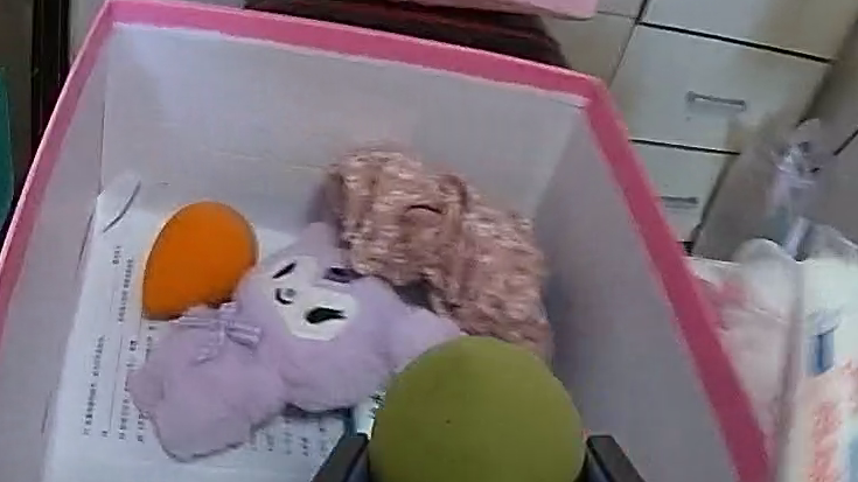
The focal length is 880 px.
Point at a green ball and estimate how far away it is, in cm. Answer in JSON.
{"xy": [475, 446], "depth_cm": 13.0}
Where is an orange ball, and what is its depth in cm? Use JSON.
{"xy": [203, 251], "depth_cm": 32.6}
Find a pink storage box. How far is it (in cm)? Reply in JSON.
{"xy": [183, 103], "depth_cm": 33.9}
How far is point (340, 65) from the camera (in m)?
0.340
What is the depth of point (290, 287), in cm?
31.2
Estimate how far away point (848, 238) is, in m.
1.169
